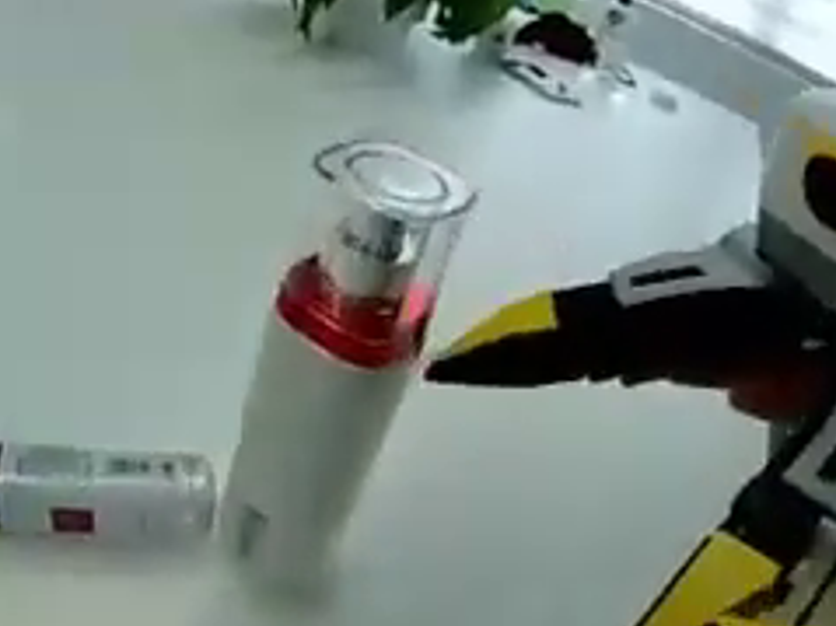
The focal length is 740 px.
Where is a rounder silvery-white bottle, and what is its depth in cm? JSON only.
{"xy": [341, 347], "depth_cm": 20.1}
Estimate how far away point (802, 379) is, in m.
0.221
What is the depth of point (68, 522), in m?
0.254
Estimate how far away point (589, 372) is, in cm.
24.1
